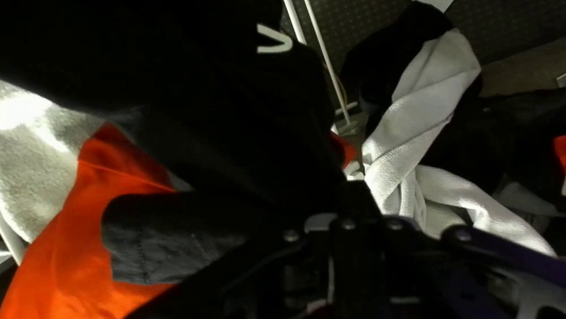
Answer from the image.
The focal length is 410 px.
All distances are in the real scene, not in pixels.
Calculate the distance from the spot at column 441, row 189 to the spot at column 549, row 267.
20.0 in

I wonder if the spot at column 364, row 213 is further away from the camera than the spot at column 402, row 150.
no

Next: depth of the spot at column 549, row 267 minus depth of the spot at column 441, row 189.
-19.1 in

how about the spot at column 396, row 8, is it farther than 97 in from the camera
no

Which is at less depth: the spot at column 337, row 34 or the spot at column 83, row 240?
the spot at column 83, row 240

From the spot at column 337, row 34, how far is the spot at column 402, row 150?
28.7 in

